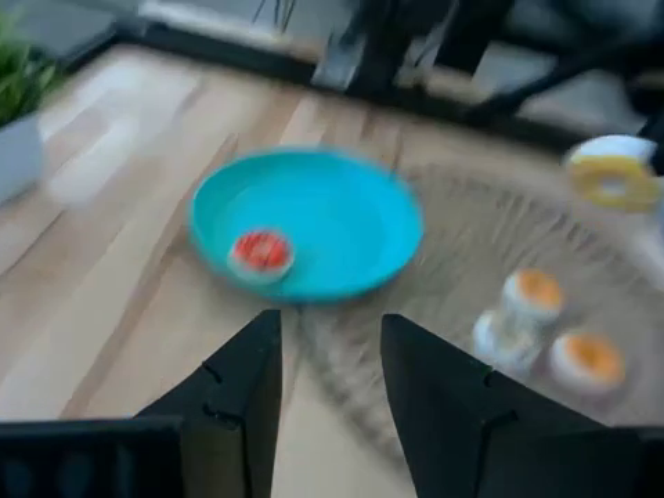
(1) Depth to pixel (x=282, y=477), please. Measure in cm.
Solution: Maybe 26.0 cm.
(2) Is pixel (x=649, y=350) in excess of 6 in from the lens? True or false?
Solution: True.
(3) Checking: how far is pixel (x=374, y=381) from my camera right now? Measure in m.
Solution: Close to 0.313 m.
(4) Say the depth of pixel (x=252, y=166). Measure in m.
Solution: Maybe 0.434 m.
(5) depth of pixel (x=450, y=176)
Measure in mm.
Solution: Depth: 523 mm.
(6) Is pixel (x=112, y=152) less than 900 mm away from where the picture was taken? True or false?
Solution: True.
